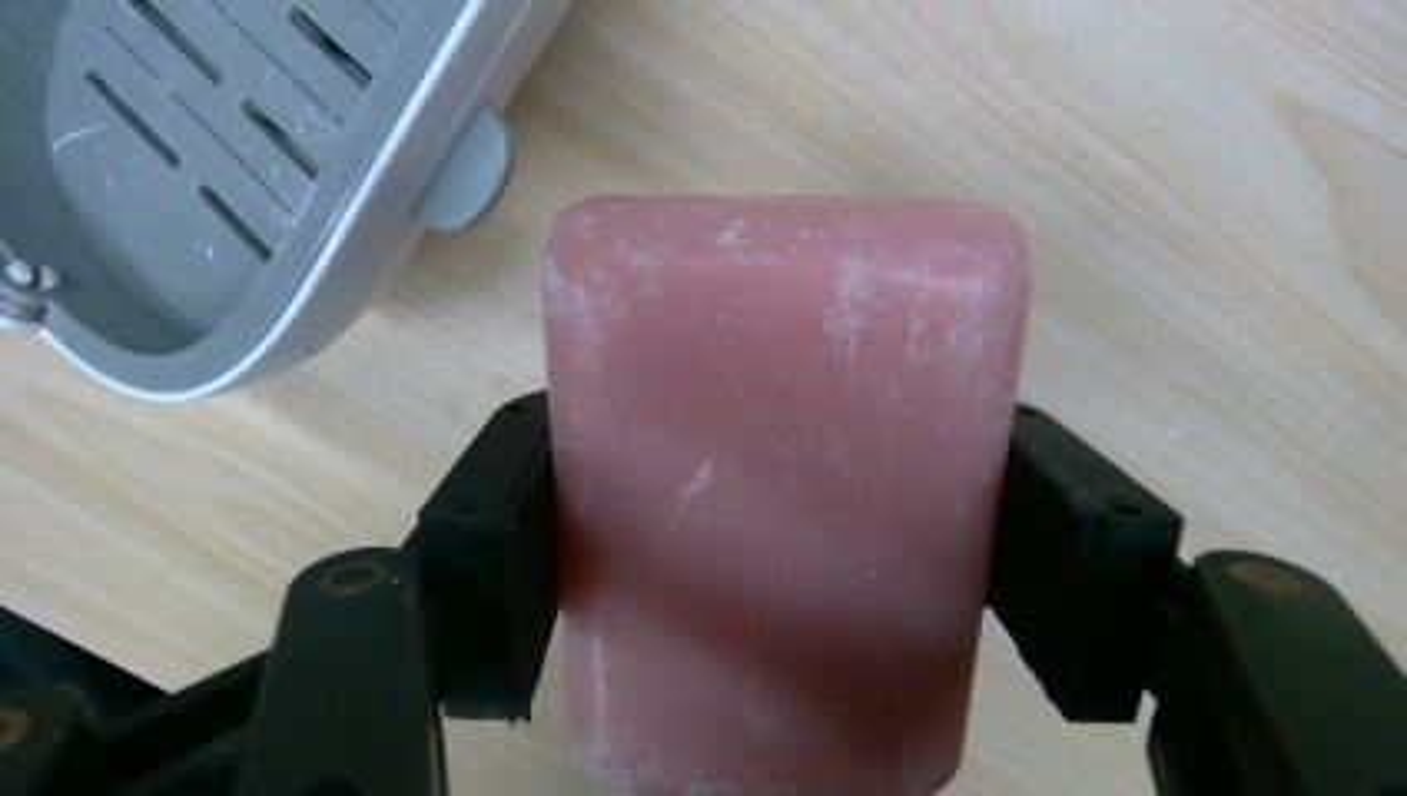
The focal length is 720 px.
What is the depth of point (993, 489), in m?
0.078
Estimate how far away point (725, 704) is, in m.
0.082
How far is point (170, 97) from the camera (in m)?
0.118
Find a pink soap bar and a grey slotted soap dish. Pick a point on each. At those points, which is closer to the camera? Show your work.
Pink soap bar: pixel (784, 333), depth ≈ 7.1 cm
Grey slotted soap dish: pixel (247, 140), depth ≈ 11.5 cm
Depths: 7.1 < 11.5
Closer to the camera: pink soap bar
